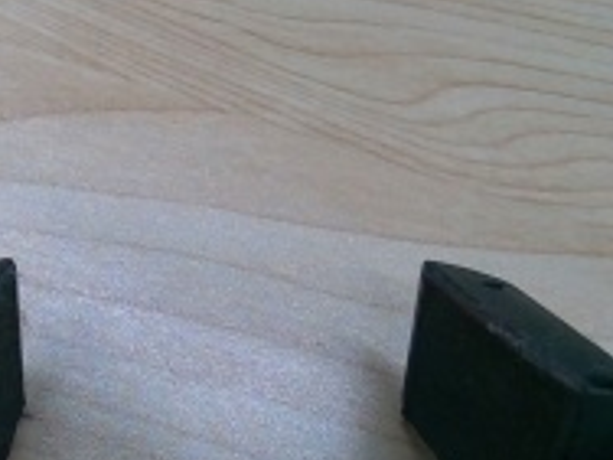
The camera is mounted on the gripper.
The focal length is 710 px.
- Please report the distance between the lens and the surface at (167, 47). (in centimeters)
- Roughly 14.7 cm.
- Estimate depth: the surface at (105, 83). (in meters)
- I'd estimate 0.139 m.
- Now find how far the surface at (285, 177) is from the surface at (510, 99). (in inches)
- Somewhere around 2.0 in.
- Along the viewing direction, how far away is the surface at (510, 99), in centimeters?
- Depth: 15.5 cm.
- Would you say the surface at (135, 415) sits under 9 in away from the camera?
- Yes.
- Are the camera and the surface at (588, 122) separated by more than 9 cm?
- Yes.
